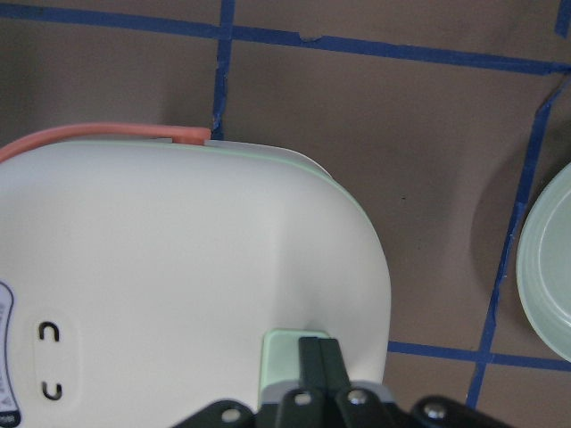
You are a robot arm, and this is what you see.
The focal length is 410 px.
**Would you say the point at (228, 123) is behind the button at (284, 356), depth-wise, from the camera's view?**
yes

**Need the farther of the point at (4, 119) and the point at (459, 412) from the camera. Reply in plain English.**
The point at (4, 119) is further.

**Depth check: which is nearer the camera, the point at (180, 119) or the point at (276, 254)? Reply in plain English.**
The point at (276, 254) is in front.

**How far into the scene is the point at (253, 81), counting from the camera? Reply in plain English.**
The point at (253, 81) sits about 31.1 cm away.

